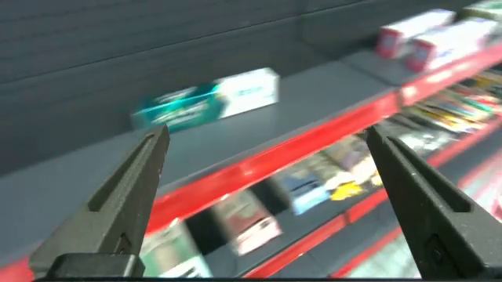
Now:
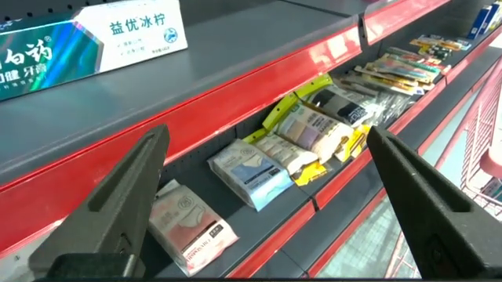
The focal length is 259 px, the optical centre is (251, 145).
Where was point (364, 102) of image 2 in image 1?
[405, 134]
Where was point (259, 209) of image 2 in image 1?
[299, 213]
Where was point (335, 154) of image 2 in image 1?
[371, 178]
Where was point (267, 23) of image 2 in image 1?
[329, 86]
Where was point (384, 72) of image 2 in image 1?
[432, 106]
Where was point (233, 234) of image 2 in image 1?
[277, 229]
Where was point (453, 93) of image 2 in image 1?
out of view
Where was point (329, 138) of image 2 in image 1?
[366, 163]
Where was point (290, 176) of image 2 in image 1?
[327, 191]
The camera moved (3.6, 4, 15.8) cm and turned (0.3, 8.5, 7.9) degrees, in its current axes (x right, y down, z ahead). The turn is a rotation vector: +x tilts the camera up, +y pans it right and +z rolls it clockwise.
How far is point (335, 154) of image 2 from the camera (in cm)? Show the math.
In image 1: (371, 178)
Lens distortion: small
Without the rotation = (371, 178) rotated by (-0.3, -8.5, -7.9) degrees = (330, 164)
Shift in y = 164 - 154 = 10 px
Pixels from centre = 164 - 145 = 19 px
Depth = (focal length * move down - pixels from centre * move ahead) / shift = (259 * 4 - 19 * 15.8) / 10 = (1036 - 300.2) / 10 = 735.8 / 10 = 73.6 cm
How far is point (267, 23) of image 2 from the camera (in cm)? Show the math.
In image 1: (329, 86)
Lens distortion: small
Without the rotation = (329, 86) rotated by (-0.3, -8.5, -7.9) degrees = (280, 82)
Shift in y = 82 - 23 = 59 px
Pixels from centre = 82 - 145 = -63 px
Depth = (focal length * move down - pixels from centre * move ahead) / shift = (259 * 4 - (-63) * 15.8) / 59 = (1036 - (-995.4)) / 59 = 2031.4 / 59 = 34.4 cm
